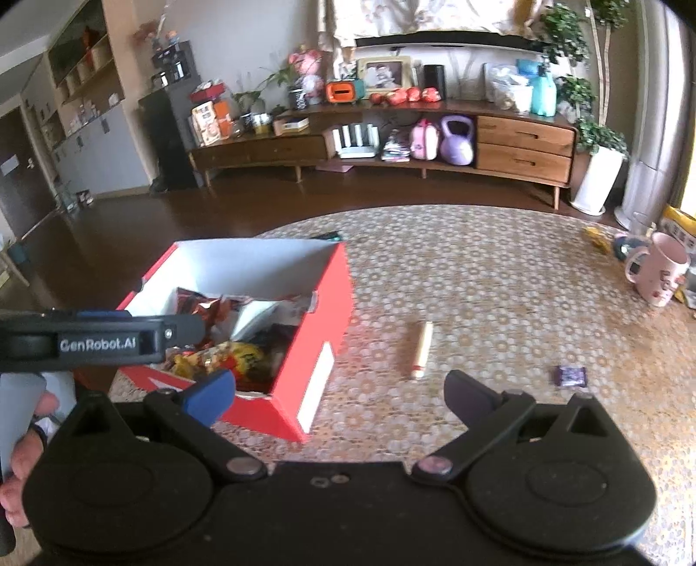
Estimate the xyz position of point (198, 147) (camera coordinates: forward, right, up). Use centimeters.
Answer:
(203.3, -104.8, 108.9)

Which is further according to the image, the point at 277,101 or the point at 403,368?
the point at 277,101

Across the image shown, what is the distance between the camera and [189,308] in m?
0.401

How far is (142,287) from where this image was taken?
15.56 inches

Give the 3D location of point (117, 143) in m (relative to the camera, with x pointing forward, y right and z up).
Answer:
(2.295, -2.136, 1.464)

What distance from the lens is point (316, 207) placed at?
5.664ft

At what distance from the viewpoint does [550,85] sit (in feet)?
3.467

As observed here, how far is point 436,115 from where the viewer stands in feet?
4.780

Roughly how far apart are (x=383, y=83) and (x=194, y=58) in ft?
5.071

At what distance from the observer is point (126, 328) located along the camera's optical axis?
0.106 metres

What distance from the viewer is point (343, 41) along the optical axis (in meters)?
1.365

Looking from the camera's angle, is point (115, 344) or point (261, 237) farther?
point (261, 237)

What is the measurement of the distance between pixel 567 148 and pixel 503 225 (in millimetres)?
1151

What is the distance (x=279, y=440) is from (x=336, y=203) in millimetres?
1551

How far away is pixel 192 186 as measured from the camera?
2325 millimetres

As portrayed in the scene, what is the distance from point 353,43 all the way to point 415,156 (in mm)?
749

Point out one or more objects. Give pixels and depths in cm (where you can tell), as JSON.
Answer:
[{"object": "patterned cloth", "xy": [500, 305], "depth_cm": 40.4}, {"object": "pink mug", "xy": [657, 270]}, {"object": "slim cream-coloured stick snack", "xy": [421, 351], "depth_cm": 36.2}, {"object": "small purple wrapped sweet", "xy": [571, 375], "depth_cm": 29.4}]

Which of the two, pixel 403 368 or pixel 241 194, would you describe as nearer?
pixel 403 368
